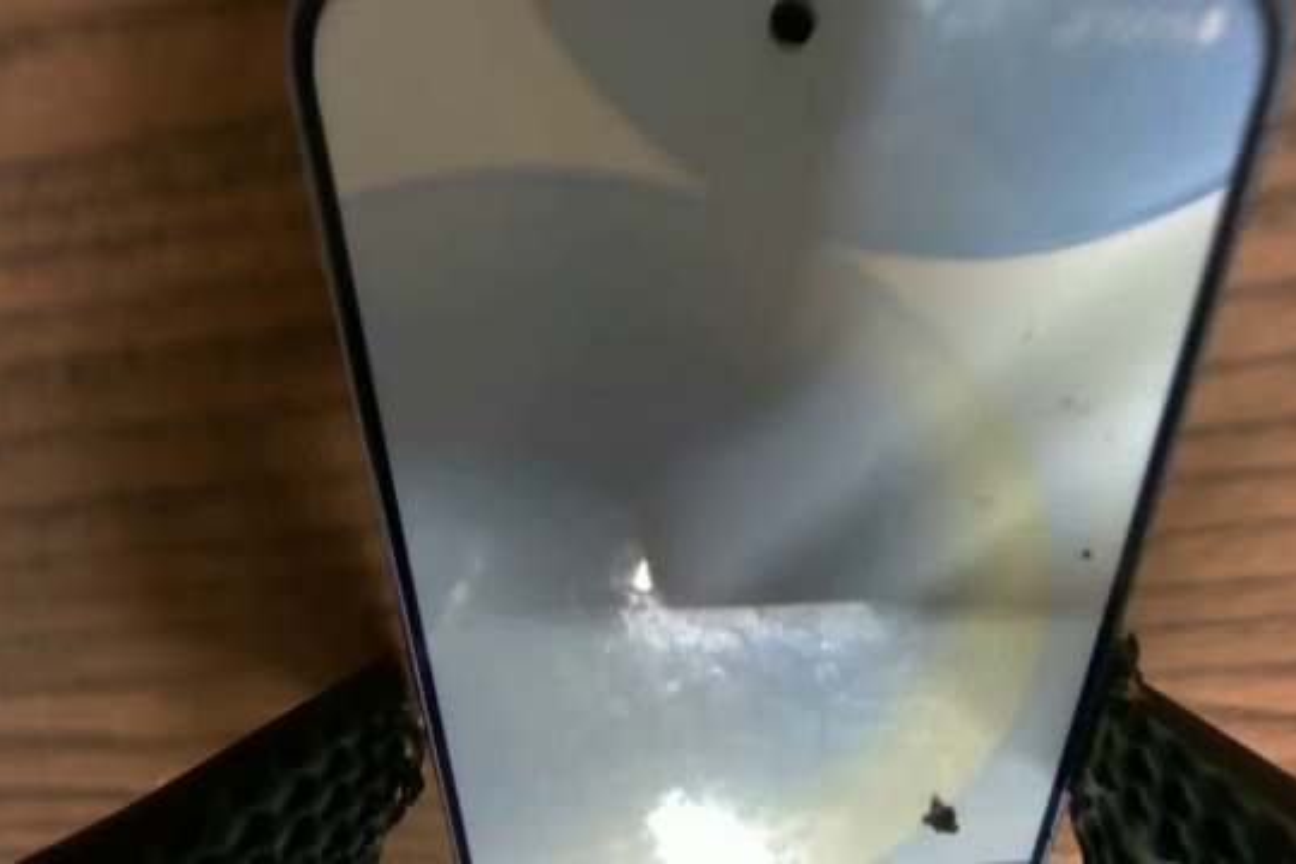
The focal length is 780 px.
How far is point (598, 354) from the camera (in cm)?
7.4
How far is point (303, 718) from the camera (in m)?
0.078
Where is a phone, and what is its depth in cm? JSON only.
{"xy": [778, 253], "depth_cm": 6.9}
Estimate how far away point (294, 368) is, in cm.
7.5
